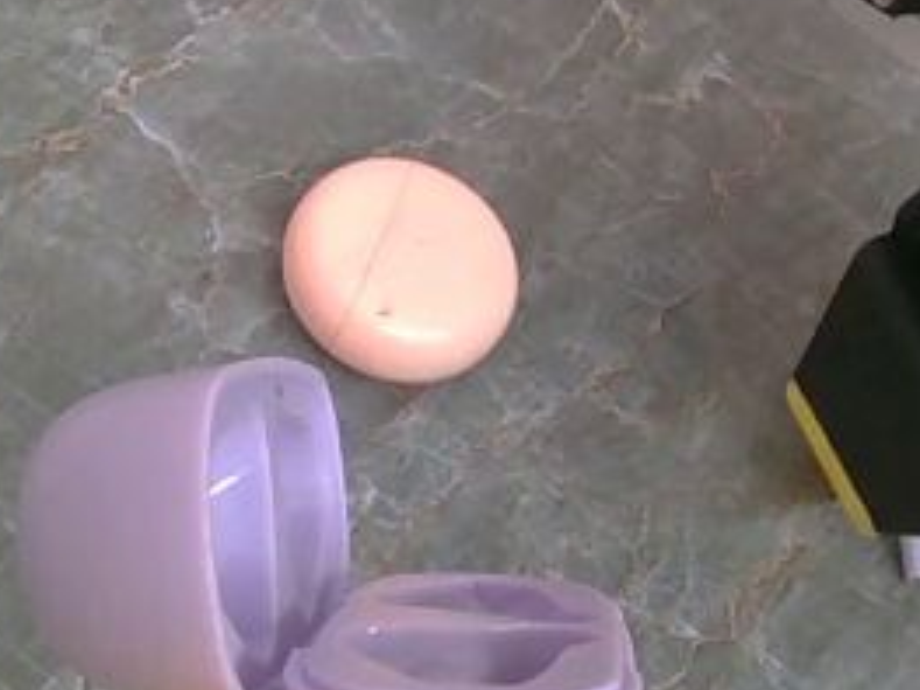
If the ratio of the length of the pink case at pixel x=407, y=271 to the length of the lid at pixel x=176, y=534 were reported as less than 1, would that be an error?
yes

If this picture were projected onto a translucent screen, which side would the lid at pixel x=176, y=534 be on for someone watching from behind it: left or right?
right

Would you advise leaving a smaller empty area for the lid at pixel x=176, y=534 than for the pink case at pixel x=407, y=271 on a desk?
yes

